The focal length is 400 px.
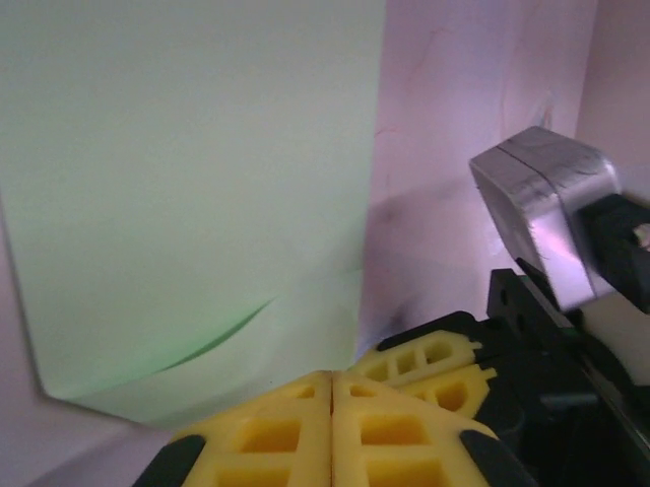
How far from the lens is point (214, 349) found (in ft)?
0.34

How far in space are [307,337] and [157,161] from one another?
0.08 meters

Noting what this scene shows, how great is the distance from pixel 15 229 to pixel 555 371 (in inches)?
5.39

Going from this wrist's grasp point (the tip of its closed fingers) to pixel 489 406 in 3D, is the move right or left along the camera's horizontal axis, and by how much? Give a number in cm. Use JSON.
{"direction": "right", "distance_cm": 4.5}

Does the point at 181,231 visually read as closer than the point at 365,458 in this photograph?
No

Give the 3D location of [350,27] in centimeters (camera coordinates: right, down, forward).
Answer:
(0.8, -6.6, 12.2)

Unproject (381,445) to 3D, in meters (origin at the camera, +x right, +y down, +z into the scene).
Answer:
(0.008, 0.031, 0.061)

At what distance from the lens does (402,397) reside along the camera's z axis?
7.6 cm

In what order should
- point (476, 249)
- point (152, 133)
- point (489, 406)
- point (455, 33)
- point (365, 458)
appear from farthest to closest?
point (476, 249) > point (455, 33) > point (489, 406) > point (152, 133) > point (365, 458)

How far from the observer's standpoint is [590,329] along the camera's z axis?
0.13 meters

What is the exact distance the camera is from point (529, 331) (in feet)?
0.45

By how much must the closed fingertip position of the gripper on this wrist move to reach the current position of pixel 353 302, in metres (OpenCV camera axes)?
(0.009, -0.012, 0.060)

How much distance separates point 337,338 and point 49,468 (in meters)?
0.09

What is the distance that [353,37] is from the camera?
0.12 m

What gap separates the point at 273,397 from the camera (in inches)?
3.05

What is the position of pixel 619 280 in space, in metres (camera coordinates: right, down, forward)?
(0.072, 0.009, 0.097)

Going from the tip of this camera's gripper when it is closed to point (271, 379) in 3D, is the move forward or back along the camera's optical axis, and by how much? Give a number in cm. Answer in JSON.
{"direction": "forward", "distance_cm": 3.0}

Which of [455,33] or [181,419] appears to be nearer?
[181,419]

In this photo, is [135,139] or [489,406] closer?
[135,139]

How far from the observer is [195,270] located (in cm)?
9.4

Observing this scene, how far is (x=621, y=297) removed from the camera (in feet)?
0.38

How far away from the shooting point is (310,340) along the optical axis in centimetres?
13.6

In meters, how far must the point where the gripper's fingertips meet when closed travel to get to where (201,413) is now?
0.04

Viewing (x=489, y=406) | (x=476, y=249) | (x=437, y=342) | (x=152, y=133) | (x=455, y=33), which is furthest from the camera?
(x=476, y=249)

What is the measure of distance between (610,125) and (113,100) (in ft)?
2.05

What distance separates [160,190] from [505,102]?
0.24 meters

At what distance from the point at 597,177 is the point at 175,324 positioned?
10.2 cm
